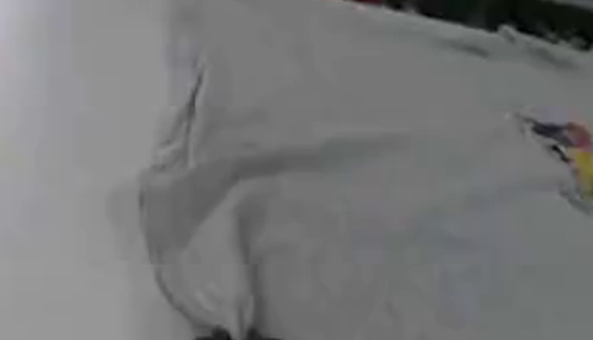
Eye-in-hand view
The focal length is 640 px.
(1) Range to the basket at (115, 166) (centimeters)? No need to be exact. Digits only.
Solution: not in frame
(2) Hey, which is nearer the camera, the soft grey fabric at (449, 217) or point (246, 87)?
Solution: soft grey fabric at (449, 217)
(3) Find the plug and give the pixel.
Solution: not visible
